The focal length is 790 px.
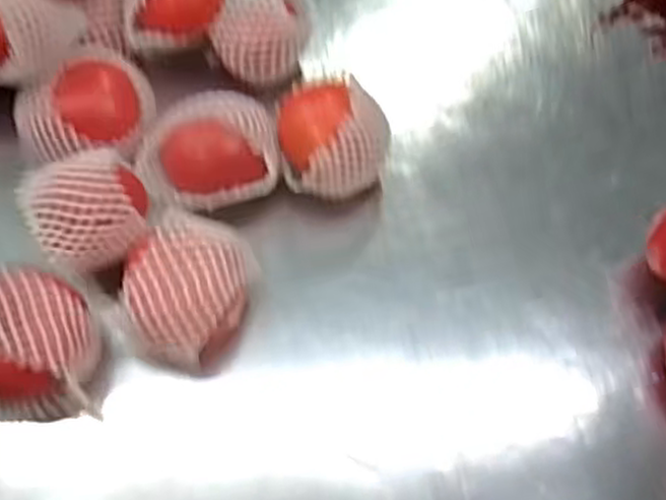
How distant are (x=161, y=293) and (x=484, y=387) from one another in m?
0.225

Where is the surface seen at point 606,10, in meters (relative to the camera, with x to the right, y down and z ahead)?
(0.240, -0.210, 0.694)

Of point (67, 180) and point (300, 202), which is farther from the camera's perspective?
point (300, 202)

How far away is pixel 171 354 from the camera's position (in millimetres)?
523

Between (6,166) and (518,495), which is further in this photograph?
(6,166)

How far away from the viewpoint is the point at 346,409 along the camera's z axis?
1.749 ft

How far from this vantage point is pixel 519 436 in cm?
52.5

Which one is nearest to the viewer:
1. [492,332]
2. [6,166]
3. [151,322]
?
[151,322]

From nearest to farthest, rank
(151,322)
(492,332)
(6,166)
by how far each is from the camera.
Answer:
(151,322)
(492,332)
(6,166)

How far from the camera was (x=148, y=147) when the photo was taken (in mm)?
569

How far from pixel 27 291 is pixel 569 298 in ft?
1.205

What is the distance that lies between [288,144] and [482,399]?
0.737 feet

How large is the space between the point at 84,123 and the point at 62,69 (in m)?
0.043

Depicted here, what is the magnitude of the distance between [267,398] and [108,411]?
0.116m

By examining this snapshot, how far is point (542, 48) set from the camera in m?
0.677

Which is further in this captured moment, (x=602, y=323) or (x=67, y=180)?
(x=602, y=323)

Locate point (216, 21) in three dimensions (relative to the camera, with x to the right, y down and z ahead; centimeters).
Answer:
(-9.0, -17.6, 60.9)

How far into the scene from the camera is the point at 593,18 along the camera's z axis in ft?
2.272

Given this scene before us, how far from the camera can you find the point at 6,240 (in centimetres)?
60.0

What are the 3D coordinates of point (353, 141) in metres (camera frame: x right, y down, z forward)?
(0.015, -0.076, 0.559)

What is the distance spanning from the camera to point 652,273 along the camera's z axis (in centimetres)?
55.9

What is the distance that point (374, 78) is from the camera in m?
0.663

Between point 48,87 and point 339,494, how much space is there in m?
0.348
